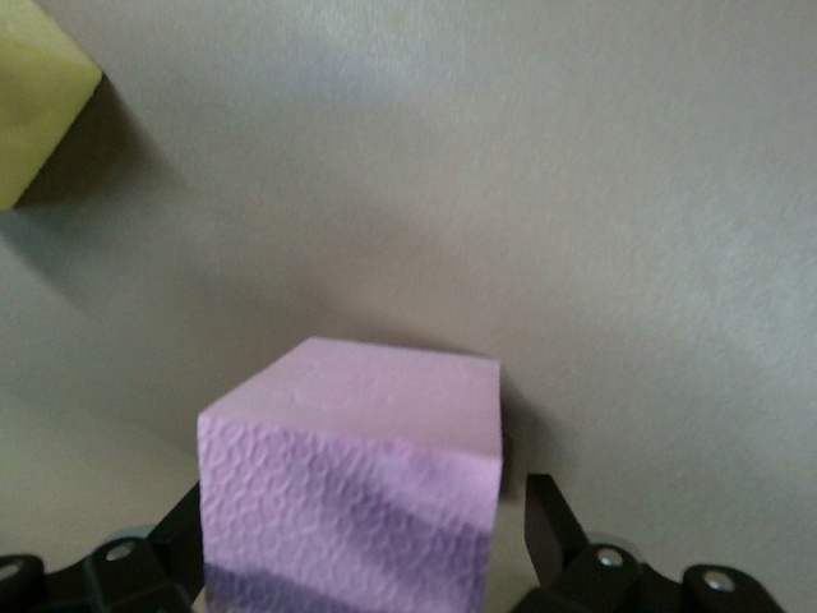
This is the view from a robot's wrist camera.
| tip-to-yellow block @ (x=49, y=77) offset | left 3.5in, up 5.1in, back 0.8in |
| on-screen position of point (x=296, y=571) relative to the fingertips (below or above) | below |
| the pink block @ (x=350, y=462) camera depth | 3.6in |
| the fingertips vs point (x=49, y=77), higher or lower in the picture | lower |
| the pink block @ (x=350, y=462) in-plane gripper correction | left 0.0in, up 1.6in |
